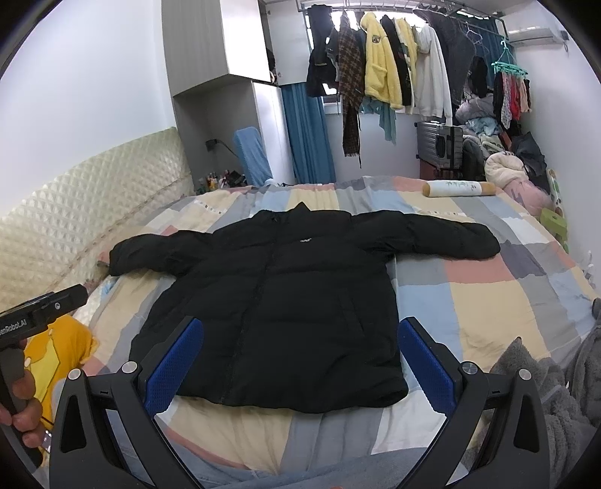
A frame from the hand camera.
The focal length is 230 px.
Operator: What is the range offset of the surface at (457, 124) behind the surface at (360, 273)?
Robot: Approx. 44.4 inches.
Operator: What's the depth to the surface at (136, 157)?
Robot: Approx. 36.4 inches.
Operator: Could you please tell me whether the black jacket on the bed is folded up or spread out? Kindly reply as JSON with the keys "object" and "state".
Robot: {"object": "black jacket", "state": "spread out"}
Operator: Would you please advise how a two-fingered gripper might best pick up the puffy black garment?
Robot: Please pinch a fold of the fabric gently and lift slowly, so that it doesn't snag or tear.
Operator: Is the spot @ (456, 187) less than 10 inches away from where the picture was taken? Return a boolean.
Robot: False
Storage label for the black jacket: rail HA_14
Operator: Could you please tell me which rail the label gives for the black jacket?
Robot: Rail HA_14
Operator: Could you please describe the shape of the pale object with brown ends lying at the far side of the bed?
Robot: It is a long cylinder, like a roll lying on its side.
Operator: i need the depth for the surface at (480, 157)
Robot: Approx. 55.1 inches.
